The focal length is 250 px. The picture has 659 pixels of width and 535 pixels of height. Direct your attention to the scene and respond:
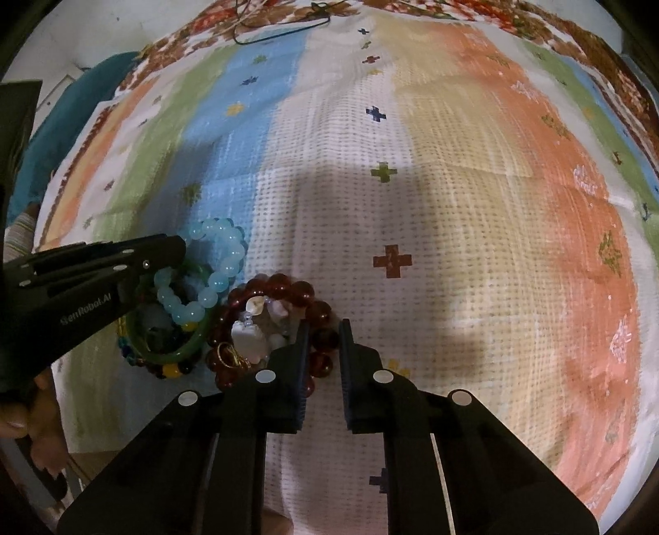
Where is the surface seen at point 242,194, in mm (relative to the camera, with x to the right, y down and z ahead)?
(-57, -50, 158)

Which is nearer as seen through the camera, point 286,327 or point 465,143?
point 286,327

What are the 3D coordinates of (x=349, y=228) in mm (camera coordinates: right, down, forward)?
(11, -22, 137)

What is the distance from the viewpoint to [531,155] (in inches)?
5.22

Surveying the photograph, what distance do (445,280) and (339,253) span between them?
57mm

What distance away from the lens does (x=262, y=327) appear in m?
0.12

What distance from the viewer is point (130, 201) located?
0.19 meters

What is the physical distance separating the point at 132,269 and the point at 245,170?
0.10 meters

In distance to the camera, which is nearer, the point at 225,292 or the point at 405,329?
the point at 405,329

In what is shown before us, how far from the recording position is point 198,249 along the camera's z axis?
15.3 cm

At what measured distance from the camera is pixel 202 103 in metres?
0.23

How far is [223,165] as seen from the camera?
0.561ft

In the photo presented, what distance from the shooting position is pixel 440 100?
0.16m

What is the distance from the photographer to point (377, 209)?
0.14m

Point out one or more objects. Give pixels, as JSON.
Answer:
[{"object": "dark red bead bracelet", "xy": [284, 288]}, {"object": "multicoloured bead bracelet", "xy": [173, 370]}, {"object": "green jade bangle", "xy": [181, 350]}]

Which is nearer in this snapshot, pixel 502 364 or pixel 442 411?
pixel 442 411

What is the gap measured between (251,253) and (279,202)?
0.04 m

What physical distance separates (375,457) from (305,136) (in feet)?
0.66
